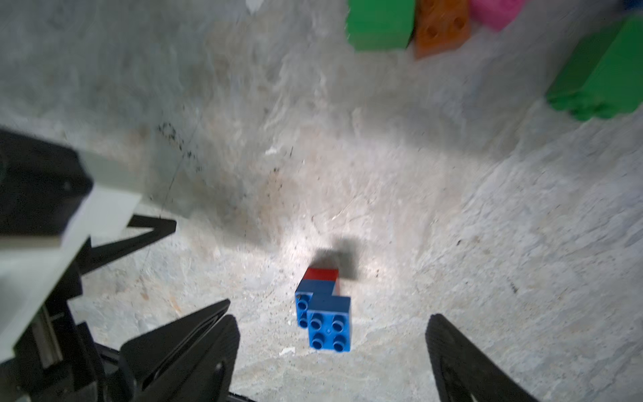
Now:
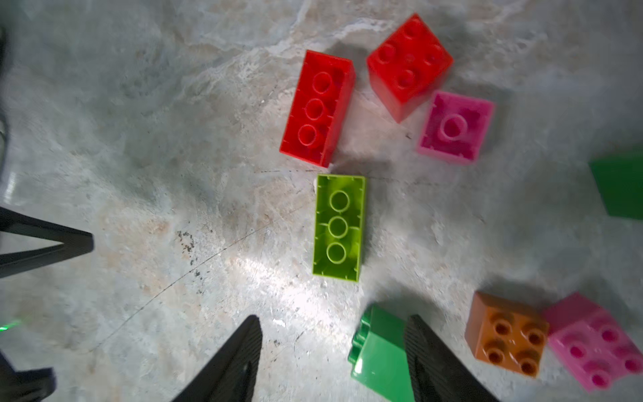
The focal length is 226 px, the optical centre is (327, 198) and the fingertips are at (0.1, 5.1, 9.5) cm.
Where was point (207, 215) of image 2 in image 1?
[174, 96]
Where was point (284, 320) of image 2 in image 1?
[274, 146]
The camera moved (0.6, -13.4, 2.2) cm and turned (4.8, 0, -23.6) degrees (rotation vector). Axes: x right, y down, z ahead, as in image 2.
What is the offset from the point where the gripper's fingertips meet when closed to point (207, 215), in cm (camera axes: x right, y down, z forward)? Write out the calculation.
In image 1: (174, 96)
Lens distortion: small
Without the rotation = (174, 96) rotated by (-4.8, 0, 23.6) degrees = (228, 68)
Disparity in y = 68 - 215 = -147 px
Pixels from centre = 68 - 198 = -130 px
Depth = (focal length * move down - pixels from centre * move ahead) / disparity = (226 * (-13.4) - (-130) * 2.2) / (-147) = (-3028.4 - (-286)) / (-147) = -2742.4 / (-147) = 18.7 cm
Right of the camera = (x - centre x) * depth / focal length = (207 - 327) * 18.7 / 226 = -9.9 cm
Down from the camera = (y - centre y) * depth / focal length = (215 - 198) * 18.7 / 226 = 1.4 cm
Offset = (right, down, depth) - fingertips = (-9.9, 1.4, 18.7) - (0.1, 5.1, 9.5) = (-10.0, -3.7, 9.2) cm
Would closing now pinch that exact spot? no
